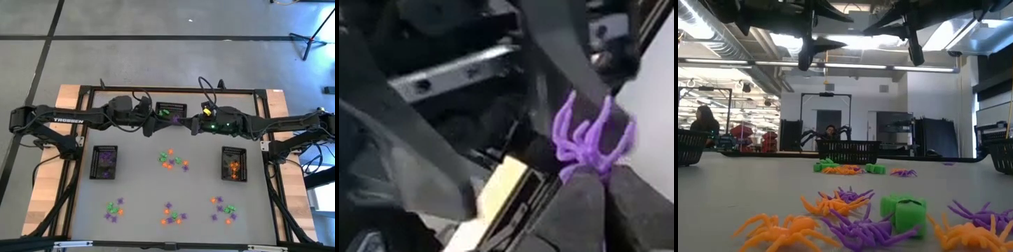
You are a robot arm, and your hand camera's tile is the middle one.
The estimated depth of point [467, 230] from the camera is 761 millimeters.
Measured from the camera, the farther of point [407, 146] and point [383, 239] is point [383, 239].
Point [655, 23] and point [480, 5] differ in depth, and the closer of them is point [480, 5].
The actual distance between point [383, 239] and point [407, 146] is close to 2124 millimeters.
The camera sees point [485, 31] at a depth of 205 millimeters.
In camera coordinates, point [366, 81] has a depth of 183 millimeters.
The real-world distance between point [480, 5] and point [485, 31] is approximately 10 millimeters.
